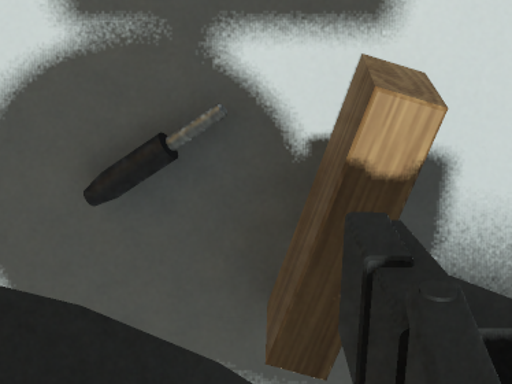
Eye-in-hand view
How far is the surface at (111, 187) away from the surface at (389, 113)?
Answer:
Around 0.075 metres.
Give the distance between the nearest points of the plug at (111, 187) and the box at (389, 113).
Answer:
Around 0.027 metres.
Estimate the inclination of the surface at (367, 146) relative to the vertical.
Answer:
Around 90 degrees.
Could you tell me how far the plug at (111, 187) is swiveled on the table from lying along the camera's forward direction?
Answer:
Around 50 degrees.
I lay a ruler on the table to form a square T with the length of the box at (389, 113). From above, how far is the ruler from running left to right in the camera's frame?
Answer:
Around 13 degrees.
